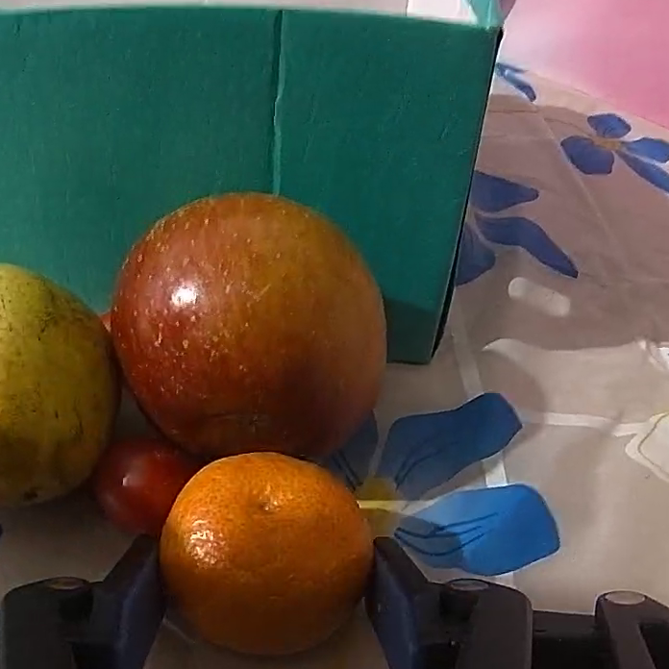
Input: After rotating the image 180 degrees, does the yellow-green fruit at 0,371 appear to the left of the glossy red apple?
Output: No
Input: Going straight to the yellow-green fruit at 0,371 from the orange at 266,540, does the wrist move toward the image's left or right side?
Output: Left
